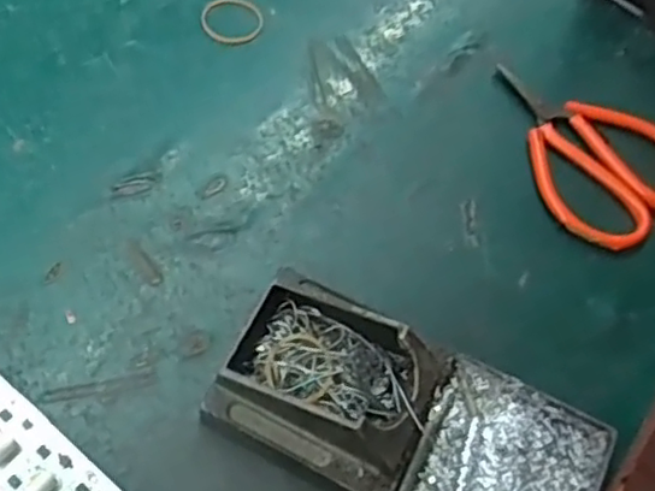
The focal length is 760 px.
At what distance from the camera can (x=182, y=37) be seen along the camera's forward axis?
0.424 meters

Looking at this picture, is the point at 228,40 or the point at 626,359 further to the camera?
the point at 228,40

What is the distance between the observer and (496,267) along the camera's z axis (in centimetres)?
37.7

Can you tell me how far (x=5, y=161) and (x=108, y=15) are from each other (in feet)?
0.358

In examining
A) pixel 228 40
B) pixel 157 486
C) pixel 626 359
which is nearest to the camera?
pixel 157 486

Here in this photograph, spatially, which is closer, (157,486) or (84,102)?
(157,486)

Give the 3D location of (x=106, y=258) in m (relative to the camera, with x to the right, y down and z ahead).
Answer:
(-0.105, 0.006, 0.352)

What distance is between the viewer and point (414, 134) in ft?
1.345

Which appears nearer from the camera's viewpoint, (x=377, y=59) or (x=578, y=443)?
(x=578, y=443)

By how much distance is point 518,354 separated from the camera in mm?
359

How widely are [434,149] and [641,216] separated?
10.6 cm

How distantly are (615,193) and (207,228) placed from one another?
0.206m

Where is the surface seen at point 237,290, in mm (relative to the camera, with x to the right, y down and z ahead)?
(-42, 21, 355)

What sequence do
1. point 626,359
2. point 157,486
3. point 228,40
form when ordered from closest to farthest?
point 157,486 < point 626,359 < point 228,40

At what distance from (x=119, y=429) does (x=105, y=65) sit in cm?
20.1

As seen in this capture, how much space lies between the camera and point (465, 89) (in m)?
0.428

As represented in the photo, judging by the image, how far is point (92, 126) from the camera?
38.8 cm

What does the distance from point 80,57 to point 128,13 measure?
0.040 metres

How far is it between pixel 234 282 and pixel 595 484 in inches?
6.96

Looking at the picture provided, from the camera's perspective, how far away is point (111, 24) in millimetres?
422

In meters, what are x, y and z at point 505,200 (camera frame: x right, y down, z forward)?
(0.087, -0.022, 0.393)

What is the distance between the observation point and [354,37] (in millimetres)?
437

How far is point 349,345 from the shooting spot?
1.090 ft
